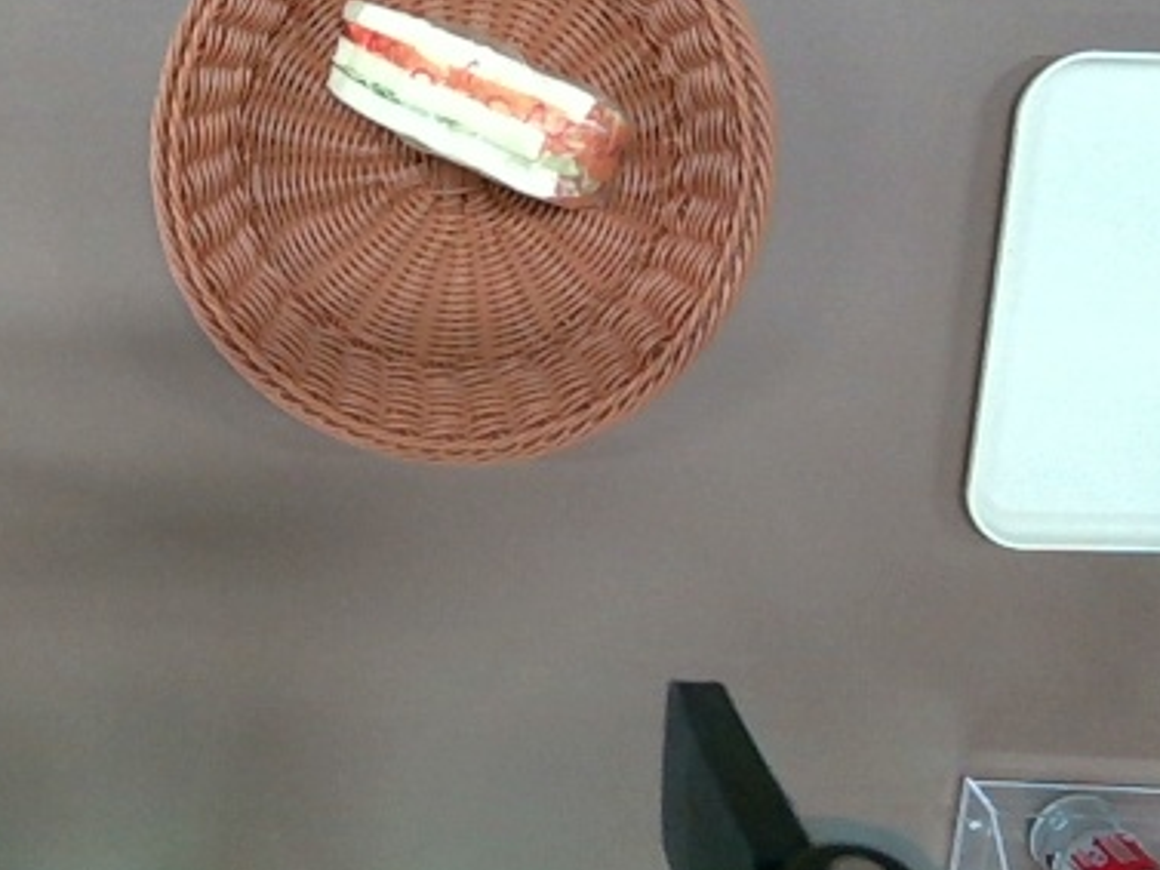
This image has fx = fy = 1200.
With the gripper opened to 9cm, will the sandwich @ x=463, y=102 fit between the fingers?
Yes

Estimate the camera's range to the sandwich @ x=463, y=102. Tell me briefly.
51.4cm or so.

